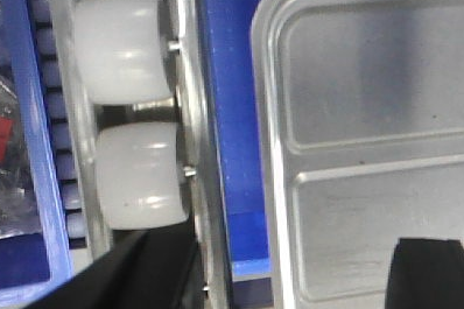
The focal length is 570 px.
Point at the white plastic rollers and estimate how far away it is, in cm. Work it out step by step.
Pixel: (138, 171)
Edge pixels: (96, 181), (180, 171)
Apparent size = sqrt((180 - 96)^2 + (181 - 171)^2) = 85 px
Physical size ≈ 2.4 cm
Depth = focal length * physical size / apparent size = 570 * 2.4 / 85 = 16.1 cm
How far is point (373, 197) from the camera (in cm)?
16.7
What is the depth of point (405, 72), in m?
0.161
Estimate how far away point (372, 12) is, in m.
0.155
